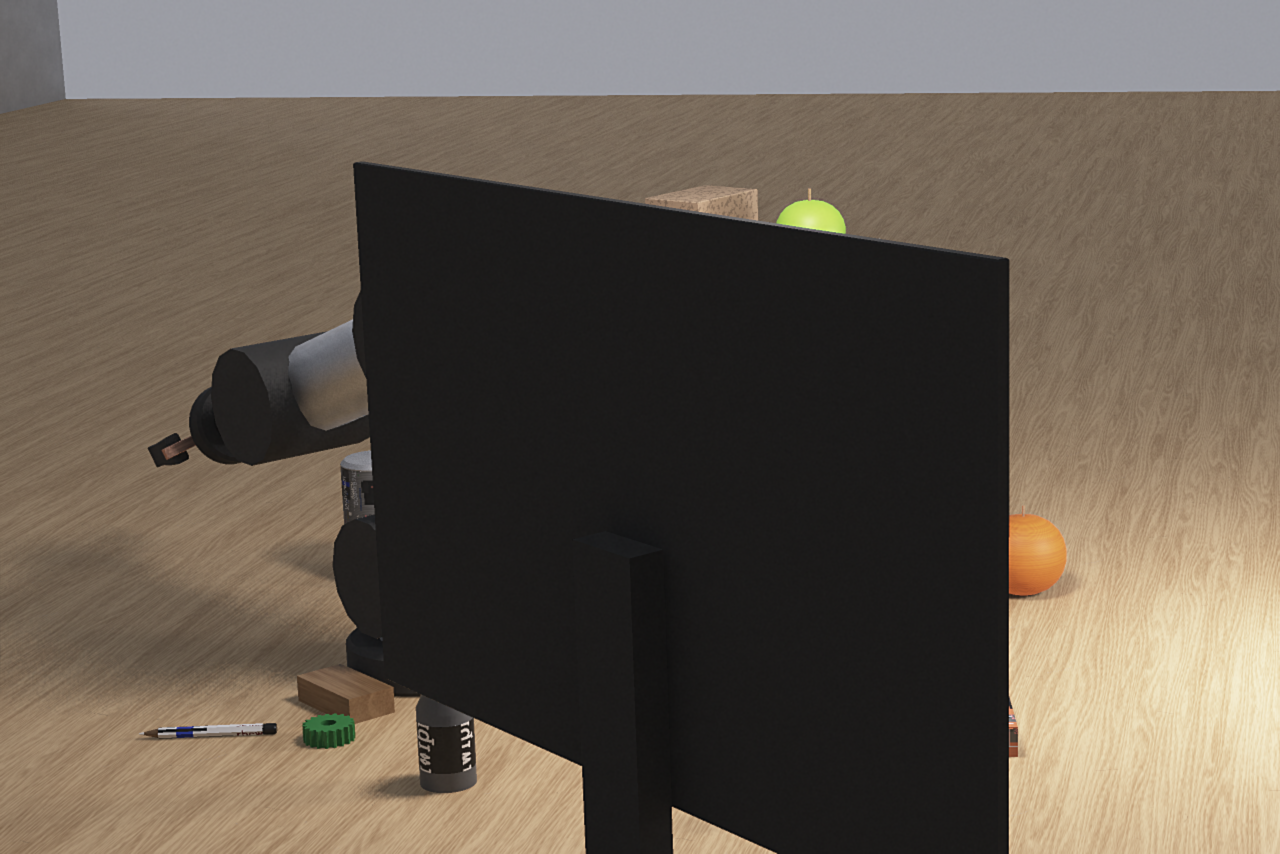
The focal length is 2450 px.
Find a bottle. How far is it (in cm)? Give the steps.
Location: (445, 747)
Edges: (418, 744), (474, 742)
Apparent span = √((474 − 418)² + (744 − 742)²) = 56 px
Real span ≈ 4.1 cm
Distance = focal length × real span / apparent span = 2450 × 4.1 / 56 = 179.4 cm
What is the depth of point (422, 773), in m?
1.820
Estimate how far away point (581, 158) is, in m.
5.379
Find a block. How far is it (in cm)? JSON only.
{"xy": [346, 693], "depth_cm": 196.9}
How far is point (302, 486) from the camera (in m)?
2.698
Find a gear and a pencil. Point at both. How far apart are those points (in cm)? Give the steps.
Gear: at (328, 731), depth ≈ 191.0 cm
Pencil: at (212, 731), depth ≈ 194.1 cm
Offset in the image plane ≈ 9.6 cm
Depth offset = 194.1 − 191.0 = 3.1 cm
Straight-line distance = √(offset in the image plane² + depth offset²) = √(9.6² + 3.1²) = 10.1 cm
